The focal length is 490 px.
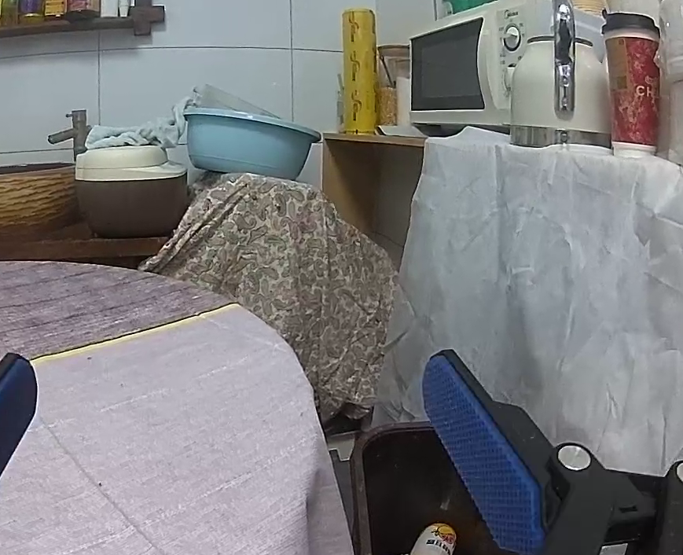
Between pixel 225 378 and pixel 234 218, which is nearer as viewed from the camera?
pixel 225 378

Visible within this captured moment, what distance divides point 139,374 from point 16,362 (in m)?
0.358

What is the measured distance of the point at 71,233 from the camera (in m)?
0.940

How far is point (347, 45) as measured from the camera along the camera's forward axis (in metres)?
1.247

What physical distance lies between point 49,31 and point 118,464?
129.4cm

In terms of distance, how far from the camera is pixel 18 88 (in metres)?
1.093

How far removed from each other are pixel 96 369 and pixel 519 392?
1.754 feet

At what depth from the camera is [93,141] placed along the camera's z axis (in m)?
0.896

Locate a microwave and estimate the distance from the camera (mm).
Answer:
(461,80), 930 mm

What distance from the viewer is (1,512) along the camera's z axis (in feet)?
0.723

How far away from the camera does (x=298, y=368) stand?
1.512ft

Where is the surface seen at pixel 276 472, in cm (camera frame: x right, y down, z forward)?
(-3.9, 13.5, 31.5)

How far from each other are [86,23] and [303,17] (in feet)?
2.187

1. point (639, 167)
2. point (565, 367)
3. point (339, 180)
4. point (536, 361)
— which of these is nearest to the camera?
point (639, 167)

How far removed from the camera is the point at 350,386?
118.1 cm

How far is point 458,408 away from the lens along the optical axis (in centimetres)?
10.4

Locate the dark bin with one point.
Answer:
[367,497]

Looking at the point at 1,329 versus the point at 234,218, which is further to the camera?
the point at 234,218

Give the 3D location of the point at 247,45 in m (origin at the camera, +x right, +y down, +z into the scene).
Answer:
(-0.263, -0.693, 1.313)

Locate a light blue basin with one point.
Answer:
(249, 143)

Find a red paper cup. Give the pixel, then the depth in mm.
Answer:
[636,88], 492 mm

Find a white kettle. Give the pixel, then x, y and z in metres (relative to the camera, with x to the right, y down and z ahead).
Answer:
(559, 88), at (0.322, -0.247, 0.596)
